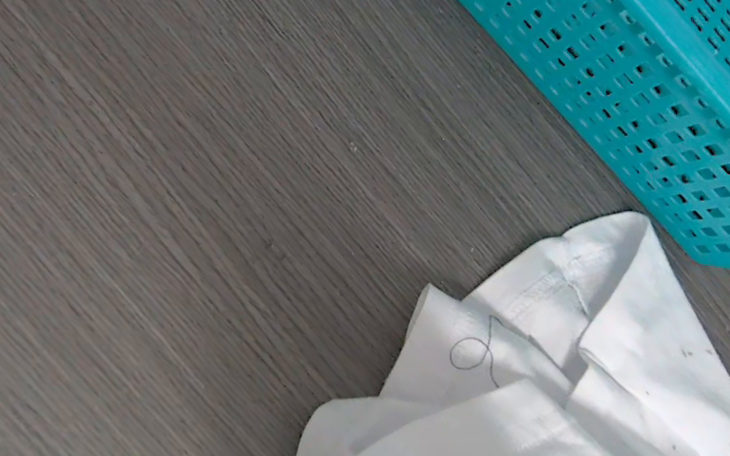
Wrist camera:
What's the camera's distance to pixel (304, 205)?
10.9 in
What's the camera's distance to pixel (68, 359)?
9.0 in
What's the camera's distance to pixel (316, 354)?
10.3 in
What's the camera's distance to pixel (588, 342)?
11.4 in
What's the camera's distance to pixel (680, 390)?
11.2 in
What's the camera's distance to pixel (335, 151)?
11.3 in
